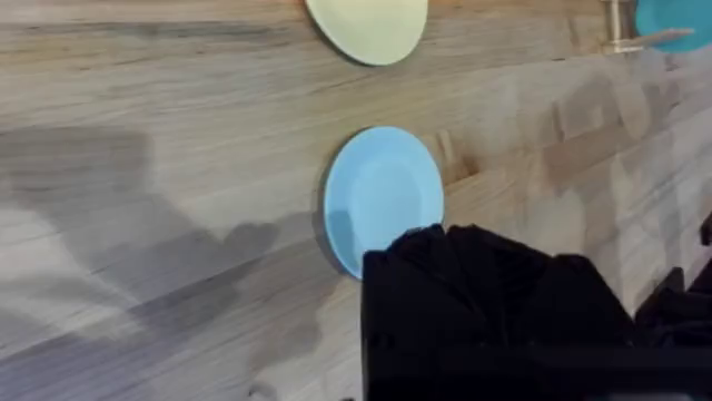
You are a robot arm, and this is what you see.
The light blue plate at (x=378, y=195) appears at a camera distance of 29.8 cm.
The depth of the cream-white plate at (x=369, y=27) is 28.9 cm.
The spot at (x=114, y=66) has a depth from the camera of 19.9 cm.
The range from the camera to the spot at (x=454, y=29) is 35.1 cm.
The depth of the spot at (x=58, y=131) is 18.7 cm.
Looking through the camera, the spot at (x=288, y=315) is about 25.9 cm away.
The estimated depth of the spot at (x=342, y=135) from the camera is 28.2 cm.
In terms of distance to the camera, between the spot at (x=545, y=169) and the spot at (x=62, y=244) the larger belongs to the spot at (x=545, y=169).
